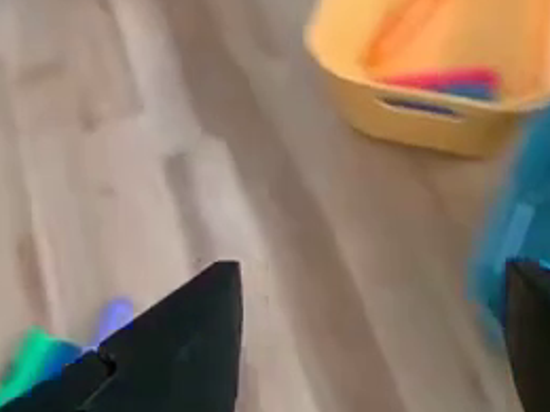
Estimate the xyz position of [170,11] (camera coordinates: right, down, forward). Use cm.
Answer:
(-7.8, -14.7, 51.3)

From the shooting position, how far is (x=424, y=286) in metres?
0.396

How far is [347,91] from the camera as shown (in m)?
0.389

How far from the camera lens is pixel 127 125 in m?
0.472

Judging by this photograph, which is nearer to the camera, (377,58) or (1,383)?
(1,383)

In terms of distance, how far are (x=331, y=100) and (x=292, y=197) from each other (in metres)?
0.076

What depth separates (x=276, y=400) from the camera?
380 millimetres

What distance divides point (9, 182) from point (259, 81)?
7.07 inches

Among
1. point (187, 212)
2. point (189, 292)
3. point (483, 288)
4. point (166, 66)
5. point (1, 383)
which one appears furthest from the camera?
point (166, 66)

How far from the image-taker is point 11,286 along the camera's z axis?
16.98 inches

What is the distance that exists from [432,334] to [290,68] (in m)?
0.207

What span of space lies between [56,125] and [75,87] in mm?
32

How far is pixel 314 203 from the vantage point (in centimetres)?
42.8

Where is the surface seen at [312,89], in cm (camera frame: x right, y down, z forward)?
(2.6, -8.0, 46.5)

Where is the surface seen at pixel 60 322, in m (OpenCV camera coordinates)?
(-0.126, 0.068, 0.417)

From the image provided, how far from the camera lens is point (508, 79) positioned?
443 millimetres

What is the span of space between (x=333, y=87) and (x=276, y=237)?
0.097 m

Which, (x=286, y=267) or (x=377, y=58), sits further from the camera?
(x=377, y=58)

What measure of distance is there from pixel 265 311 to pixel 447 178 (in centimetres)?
13.9

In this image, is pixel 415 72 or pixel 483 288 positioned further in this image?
pixel 415 72

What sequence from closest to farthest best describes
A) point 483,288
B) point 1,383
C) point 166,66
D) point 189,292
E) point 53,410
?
point 53,410 → point 189,292 → point 483,288 → point 1,383 → point 166,66

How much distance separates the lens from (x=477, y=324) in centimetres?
38.2

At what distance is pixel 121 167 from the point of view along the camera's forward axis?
1.502 ft
